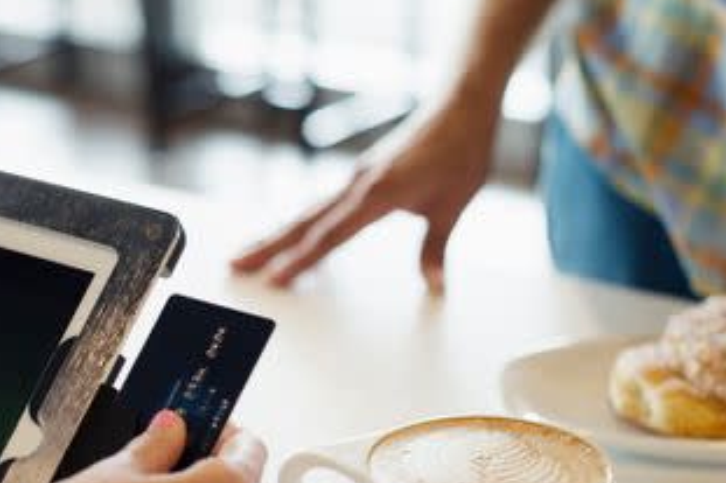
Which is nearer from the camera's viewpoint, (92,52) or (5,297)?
(5,297)

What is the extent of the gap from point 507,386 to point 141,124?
130 inches

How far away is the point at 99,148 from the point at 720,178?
2883 millimetres

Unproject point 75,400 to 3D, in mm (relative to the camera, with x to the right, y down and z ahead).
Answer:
(-131, 72, 768)

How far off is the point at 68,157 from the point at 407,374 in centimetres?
299

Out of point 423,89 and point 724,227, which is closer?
point 724,227

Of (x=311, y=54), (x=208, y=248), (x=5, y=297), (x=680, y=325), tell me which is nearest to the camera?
(x=5, y=297)

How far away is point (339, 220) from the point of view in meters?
1.31

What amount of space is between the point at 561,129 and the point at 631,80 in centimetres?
16

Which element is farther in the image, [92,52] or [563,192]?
[92,52]

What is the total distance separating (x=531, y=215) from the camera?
3752 mm

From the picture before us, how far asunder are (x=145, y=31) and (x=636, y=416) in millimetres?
3240

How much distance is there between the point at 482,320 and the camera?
122 centimetres

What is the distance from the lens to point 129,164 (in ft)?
13.1

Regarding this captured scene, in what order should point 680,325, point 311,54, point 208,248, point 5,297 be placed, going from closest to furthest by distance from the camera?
1. point 5,297
2. point 680,325
3. point 208,248
4. point 311,54

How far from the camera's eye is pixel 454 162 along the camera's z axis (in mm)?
1394

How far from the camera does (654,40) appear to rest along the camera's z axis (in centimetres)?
140

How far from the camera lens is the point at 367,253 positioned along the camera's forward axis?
136cm

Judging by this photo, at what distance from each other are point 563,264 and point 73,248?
84 cm

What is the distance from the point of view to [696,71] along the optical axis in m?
1.39

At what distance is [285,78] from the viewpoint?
14.0ft

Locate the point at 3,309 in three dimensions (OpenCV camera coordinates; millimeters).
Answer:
(-171, 32, 805)

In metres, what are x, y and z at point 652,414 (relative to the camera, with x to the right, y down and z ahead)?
(0.18, 0.11, 1.04)
